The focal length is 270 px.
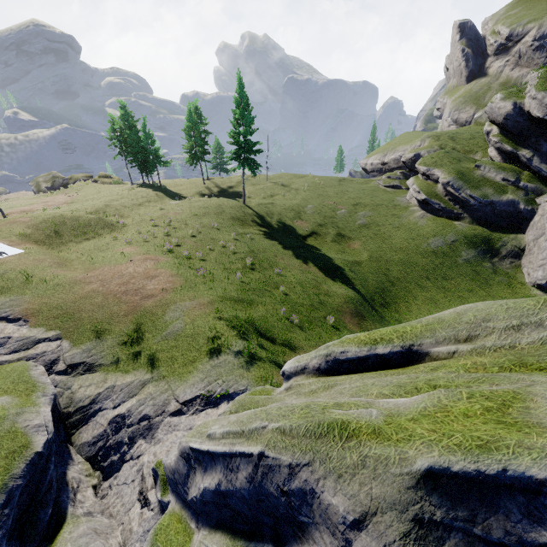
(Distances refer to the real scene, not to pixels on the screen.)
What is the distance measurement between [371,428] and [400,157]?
56413 millimetres

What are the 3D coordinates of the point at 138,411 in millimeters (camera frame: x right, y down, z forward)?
(-5637, 5780, 11453)

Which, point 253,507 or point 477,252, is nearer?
point 253,507

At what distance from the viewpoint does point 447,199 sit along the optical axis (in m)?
34.3

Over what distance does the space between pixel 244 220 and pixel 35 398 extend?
27.7 meters

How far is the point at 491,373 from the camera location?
10.5 ft

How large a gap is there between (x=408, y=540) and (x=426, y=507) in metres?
0.34

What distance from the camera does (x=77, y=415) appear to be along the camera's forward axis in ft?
40.1

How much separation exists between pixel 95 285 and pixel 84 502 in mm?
12625

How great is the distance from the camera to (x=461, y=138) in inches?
1647

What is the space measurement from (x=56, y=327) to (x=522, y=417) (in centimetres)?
1946

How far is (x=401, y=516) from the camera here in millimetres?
2391

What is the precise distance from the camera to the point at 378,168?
5469 centimetres

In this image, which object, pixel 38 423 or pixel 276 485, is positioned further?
pixel 38 423

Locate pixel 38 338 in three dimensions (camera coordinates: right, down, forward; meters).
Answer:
(-12.71, 3.49, 14.81)

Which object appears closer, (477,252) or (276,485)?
(276,485)

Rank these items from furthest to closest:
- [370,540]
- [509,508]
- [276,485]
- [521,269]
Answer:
[521,269] → [276,485] → [370,540] → [509,508]

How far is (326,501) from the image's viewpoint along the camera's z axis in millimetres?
2898

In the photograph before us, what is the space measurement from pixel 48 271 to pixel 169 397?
1512 cm

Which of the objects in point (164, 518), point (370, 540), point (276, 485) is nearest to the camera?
point (370, 540)

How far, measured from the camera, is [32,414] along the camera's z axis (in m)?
9.67

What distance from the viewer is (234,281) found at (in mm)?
20797

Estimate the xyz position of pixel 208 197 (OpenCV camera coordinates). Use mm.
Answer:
(-11023, -13067, 46719)
